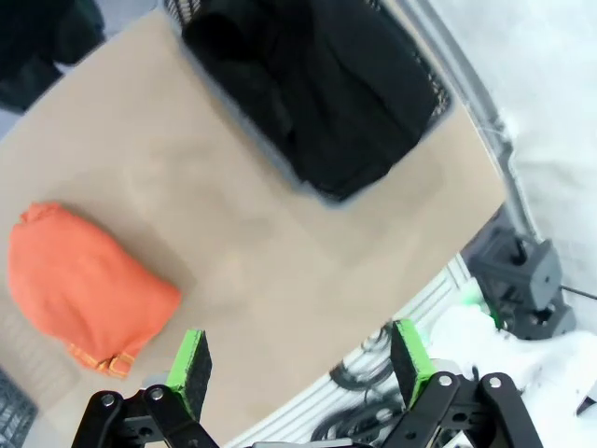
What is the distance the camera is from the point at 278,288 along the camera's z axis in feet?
1.53

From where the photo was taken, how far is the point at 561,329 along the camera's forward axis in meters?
1.37

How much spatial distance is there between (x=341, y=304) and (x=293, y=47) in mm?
361

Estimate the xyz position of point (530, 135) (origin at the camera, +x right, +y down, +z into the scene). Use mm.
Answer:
(1195, -454, 1395)

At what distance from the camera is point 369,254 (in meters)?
0.50

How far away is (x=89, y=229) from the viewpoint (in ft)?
1.14

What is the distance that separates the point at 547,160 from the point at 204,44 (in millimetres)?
1763

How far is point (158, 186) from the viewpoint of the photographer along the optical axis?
410 millimetres

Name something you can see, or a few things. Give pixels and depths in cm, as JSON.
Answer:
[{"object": "bottoms", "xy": [317, 84], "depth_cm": 26.2}]

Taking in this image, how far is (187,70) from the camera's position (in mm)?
400

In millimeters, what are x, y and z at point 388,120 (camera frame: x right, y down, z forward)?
(82, -93, 287)

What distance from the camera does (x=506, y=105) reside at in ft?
4.66

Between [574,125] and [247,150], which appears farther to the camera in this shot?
[574,125]

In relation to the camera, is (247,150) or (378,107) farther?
(247,150)

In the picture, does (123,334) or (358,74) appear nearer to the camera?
(358,74)

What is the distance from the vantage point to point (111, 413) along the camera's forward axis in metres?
0.08

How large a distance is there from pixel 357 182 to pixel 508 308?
67.73 inches
